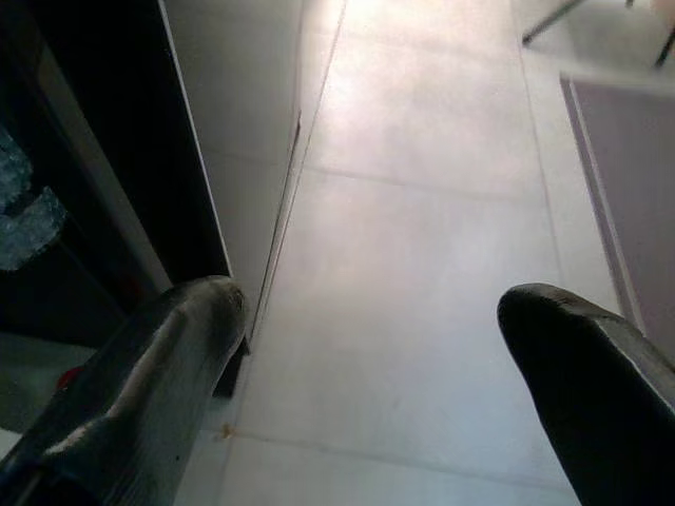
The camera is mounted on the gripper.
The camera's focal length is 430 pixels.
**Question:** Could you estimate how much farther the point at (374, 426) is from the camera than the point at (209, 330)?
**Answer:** Close to 61.8 centimetres.

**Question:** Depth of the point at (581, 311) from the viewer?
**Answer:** That's 7.9 centimetres.

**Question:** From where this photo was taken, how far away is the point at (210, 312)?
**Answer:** 8.7 centimetres from the camera.

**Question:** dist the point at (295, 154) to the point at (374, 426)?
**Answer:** Best guess: 62.7 centimetres.

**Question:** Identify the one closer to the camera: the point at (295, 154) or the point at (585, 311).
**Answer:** Should be the point at (585, 311).

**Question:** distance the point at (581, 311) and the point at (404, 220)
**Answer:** They're about 87.1 centimetres apart.

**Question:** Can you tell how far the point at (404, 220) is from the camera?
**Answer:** Looks like 94.0 centimetres.

